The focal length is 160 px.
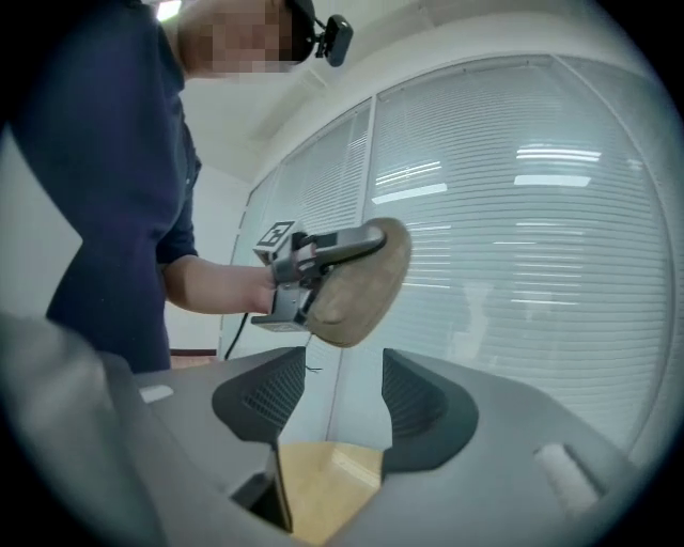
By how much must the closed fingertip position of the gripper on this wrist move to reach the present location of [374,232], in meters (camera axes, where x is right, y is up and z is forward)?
(0.042, 0.097, 0.068)

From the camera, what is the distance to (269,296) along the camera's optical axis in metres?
0.213

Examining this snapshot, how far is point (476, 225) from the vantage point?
352 millimetres

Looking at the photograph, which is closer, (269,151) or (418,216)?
(418,216)

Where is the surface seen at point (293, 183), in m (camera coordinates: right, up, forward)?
(-0.380, 0.674, 1.104)

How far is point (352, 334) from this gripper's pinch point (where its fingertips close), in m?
0.055

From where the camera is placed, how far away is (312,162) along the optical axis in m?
0.991

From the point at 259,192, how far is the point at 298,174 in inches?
36.04

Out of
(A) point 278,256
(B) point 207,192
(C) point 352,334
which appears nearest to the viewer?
(C) point 352,334

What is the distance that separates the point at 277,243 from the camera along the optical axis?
0.221 m

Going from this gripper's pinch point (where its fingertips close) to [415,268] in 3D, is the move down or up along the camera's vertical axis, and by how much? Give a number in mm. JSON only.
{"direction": "up", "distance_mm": 63}

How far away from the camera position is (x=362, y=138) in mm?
694

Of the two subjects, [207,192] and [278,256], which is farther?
[207,192]

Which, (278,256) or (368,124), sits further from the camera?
(368,124)

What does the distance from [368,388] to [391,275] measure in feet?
1.586

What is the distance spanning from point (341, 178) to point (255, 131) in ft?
7.554

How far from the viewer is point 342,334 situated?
0.158m

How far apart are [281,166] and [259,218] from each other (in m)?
0.582

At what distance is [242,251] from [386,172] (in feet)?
5.428

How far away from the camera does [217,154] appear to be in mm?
1512

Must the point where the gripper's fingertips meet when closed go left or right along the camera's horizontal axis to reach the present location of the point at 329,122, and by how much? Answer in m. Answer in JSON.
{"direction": "left", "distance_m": 0.099}

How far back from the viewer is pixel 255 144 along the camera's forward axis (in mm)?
1841

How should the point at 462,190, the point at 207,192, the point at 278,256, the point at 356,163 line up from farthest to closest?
the point at 207,192, the point at 356,163, the point at 462,190, the point at 278,256

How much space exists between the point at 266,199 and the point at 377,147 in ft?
4.011

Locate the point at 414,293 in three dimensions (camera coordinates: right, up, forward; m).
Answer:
(0.203, -0.061, 0.439)

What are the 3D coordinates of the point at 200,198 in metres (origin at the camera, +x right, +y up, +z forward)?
(-1.753, 0.906, 1.487)

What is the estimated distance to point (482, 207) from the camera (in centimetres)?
34.4
